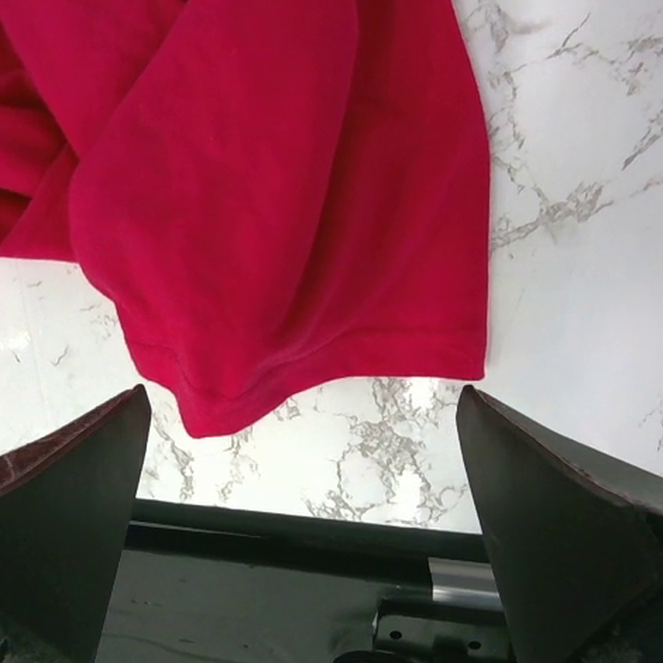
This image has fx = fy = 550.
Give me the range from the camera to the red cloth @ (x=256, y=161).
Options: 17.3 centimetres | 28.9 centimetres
17.3 centimetres
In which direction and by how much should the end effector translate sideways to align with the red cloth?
left by 1.4 centimetres
